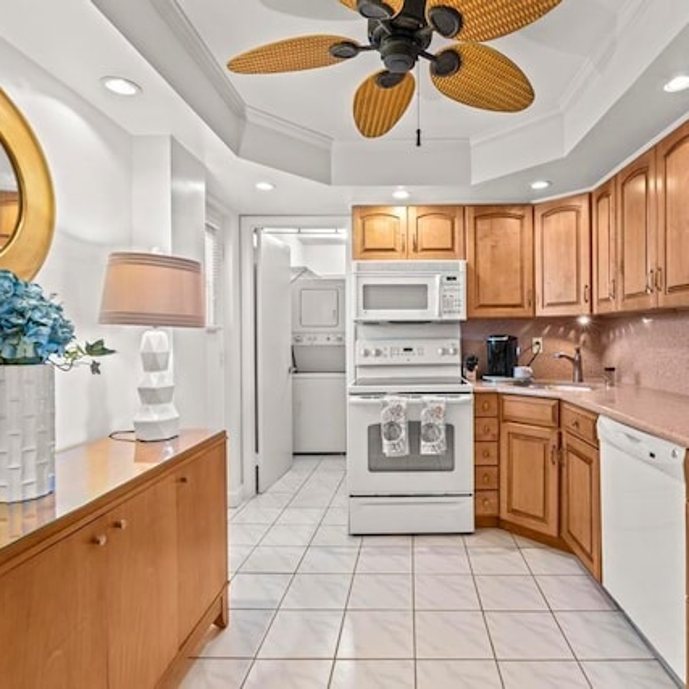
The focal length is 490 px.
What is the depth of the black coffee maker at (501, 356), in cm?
345.3
